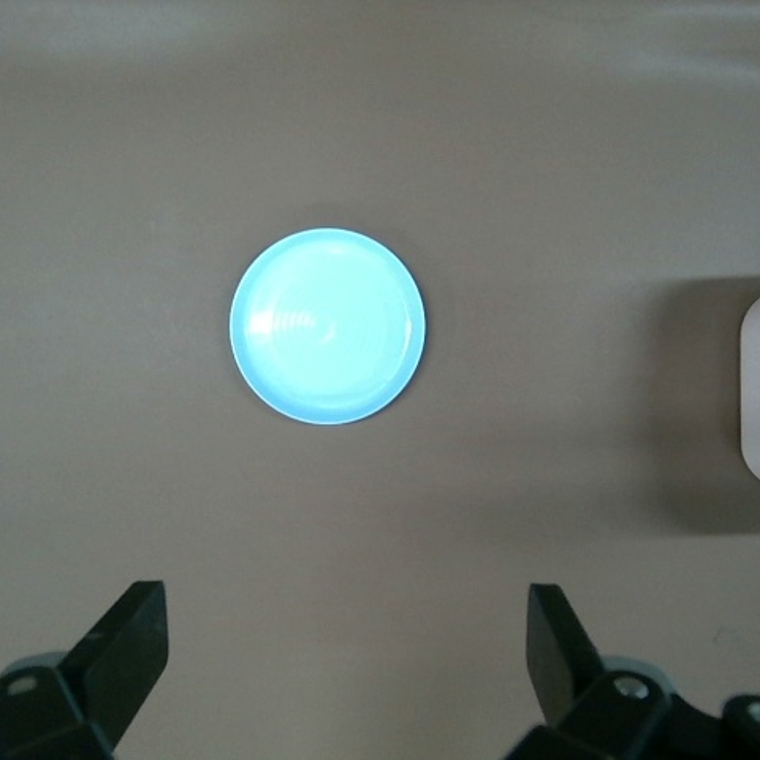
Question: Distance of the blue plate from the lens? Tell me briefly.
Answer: The distance between the lens and the blue plate is 59.7 cm.

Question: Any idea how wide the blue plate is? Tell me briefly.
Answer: For the blue plate, the width is 18.7 cm.

